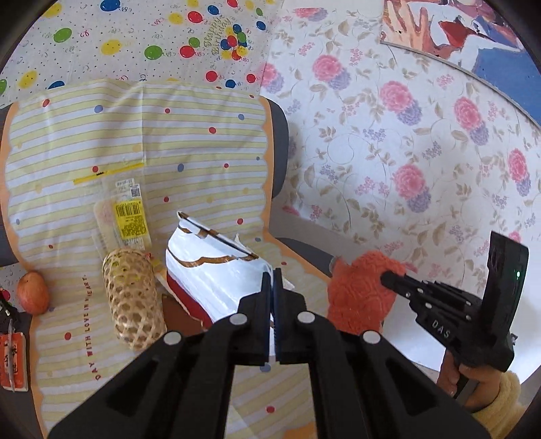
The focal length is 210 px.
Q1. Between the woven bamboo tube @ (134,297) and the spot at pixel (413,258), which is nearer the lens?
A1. The woven bamboo tube @ (134,297) is nearer the lens.

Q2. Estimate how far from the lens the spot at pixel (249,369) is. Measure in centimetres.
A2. About 21.7 cm from the camera.

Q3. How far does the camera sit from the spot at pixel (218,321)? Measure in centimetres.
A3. Maybe 7.6 cm.

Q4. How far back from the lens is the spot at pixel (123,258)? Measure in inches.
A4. Estimated at 9.5 in.

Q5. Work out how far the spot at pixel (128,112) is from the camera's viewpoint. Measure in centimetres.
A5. Approximately 23.4 cm.

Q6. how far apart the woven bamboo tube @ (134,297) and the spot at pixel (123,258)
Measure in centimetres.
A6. I get 8.1 cm.

